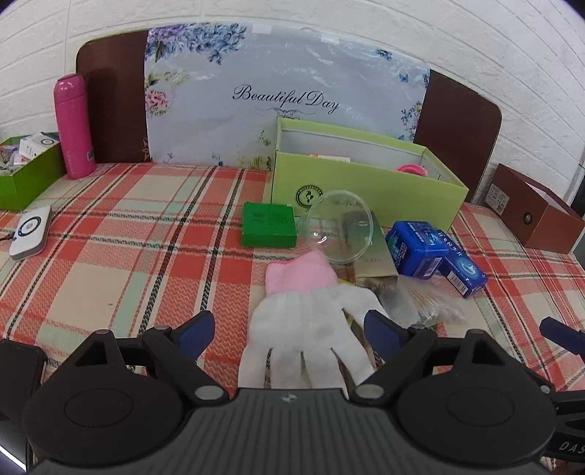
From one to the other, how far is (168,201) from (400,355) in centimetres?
34.6

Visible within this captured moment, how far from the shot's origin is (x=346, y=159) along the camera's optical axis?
0.448 metres

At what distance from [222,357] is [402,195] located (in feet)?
0.933

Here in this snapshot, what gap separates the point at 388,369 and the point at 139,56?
50.8cm

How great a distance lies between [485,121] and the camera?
0.400 meters

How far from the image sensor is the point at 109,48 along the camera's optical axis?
0.967 feet

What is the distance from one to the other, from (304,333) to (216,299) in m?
0.093

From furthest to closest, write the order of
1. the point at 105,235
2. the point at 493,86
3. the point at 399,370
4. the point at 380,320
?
1. the point at 493,86
2. the point at 105,235
3. the point at 380,320
4. the point at 399,370

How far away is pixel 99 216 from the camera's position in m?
0.297

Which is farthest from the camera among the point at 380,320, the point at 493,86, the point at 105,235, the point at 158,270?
the point at 493,86

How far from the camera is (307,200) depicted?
33.7 centimetres

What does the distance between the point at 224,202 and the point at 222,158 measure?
0.468 ft

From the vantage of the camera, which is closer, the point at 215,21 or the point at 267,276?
the point at 267,276

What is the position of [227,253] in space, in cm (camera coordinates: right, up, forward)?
(-6.6, -0.6, 28.7)

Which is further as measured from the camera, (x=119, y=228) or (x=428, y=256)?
(x=119, y=228)

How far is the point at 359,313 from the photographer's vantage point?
20.7 centimetres

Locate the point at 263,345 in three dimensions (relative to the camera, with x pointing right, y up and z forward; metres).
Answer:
(-0.018, -0.069, 0.182)

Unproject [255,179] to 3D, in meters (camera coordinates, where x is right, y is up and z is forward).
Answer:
(-0.052, 0.107, 0.419)

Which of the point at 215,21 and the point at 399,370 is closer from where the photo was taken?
the point at 399,370

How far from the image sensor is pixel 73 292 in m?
0.207

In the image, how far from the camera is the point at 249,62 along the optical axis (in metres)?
0.346

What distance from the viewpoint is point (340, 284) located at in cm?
22.5

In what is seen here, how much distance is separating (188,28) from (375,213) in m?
0.408
